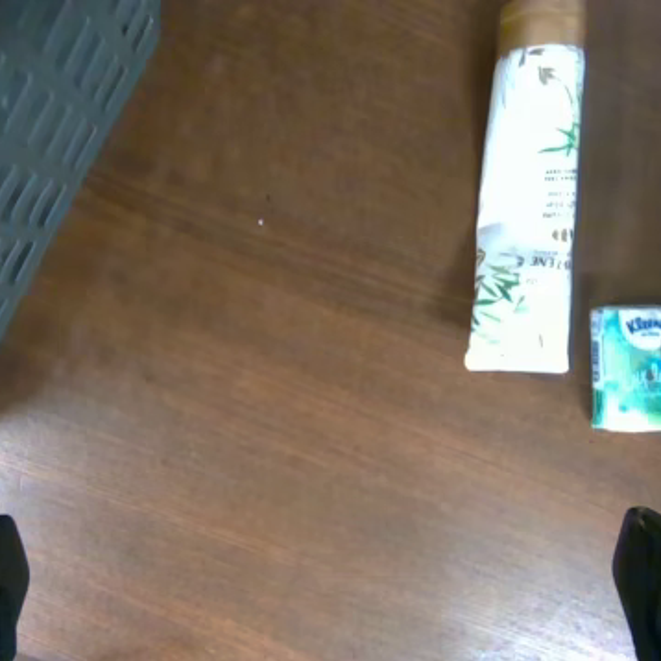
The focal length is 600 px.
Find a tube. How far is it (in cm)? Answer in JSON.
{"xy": [521, 307], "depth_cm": 34.2}
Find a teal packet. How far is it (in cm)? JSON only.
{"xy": [641, 386], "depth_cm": 36.3}
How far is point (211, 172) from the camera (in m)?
0.374
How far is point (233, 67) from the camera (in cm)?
37.1
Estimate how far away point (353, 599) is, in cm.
38.8
